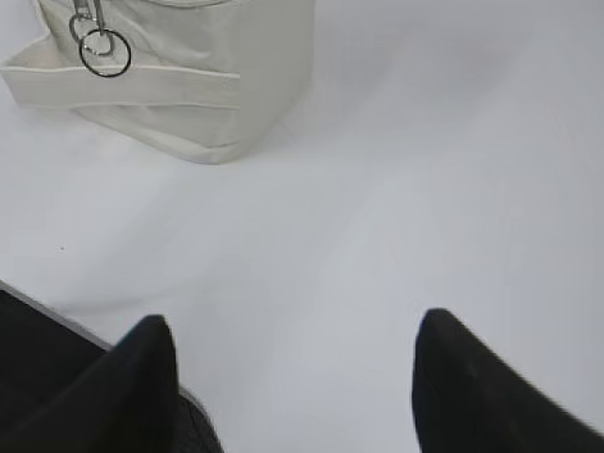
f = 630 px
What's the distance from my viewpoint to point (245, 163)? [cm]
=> 45.5 cm
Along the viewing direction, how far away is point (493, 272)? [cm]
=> 39.8 cm
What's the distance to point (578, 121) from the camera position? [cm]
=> 47.8 cm
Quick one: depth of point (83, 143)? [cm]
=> 46.7 cm
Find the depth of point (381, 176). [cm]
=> 44.7 cm
